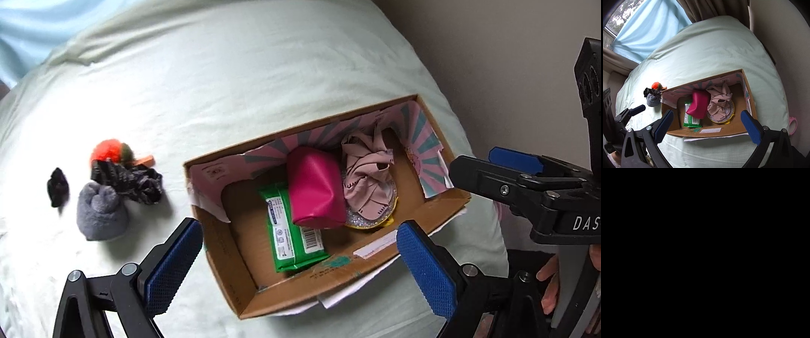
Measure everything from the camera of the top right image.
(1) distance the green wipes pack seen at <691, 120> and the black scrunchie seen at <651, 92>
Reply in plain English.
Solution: From the green wipes pack seen at <691, 120> to the black scrunchie seen at <651, 92> it is 255 millimeters.
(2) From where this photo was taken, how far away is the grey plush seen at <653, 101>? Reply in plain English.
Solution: From the lens, the grey plush seen at <653, 101> is about 375 millimeters away.
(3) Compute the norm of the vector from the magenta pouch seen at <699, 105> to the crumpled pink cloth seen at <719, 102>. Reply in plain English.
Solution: The crumpled pink cloth seen at <719, 102> lies at a distance from the magenta pouch seen at <699, 105> of about 70 millimeters.
